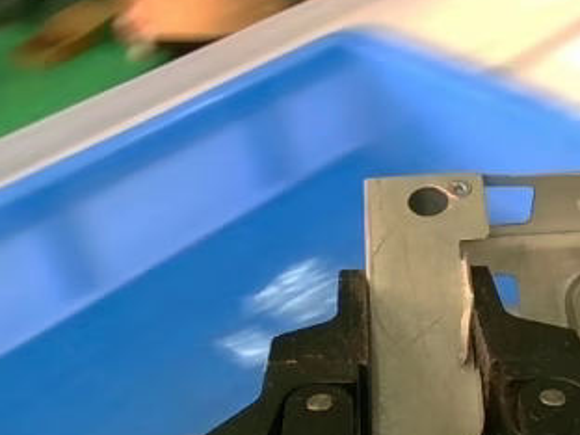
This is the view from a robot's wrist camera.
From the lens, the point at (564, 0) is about 58.3 centimetres away.
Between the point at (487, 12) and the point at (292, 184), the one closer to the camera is the point at (292, 184).
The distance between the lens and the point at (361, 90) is 44.8 centimetres.
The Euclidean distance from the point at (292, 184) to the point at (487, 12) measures 23.4 centimetres.
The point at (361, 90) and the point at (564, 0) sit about 22.6 centimetres from each other.
